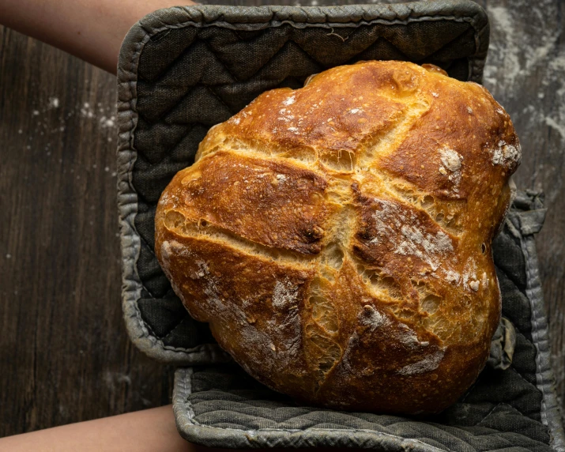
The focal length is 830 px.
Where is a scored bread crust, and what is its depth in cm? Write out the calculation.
Location: (348, 235)
Edge pixels: (231, 355), (491, 96)
Size in pixels = sqrt((491 - 231)**2 + (355 - 96)**2) = 367 px
Actual size ~ 23.0 cm
Depth = focal length * actual size / size in pixels = 830 * 23.0 / 367 = 52.0 cm
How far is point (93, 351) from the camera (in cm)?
69.6
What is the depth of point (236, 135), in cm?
54.9
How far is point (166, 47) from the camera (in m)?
0.556
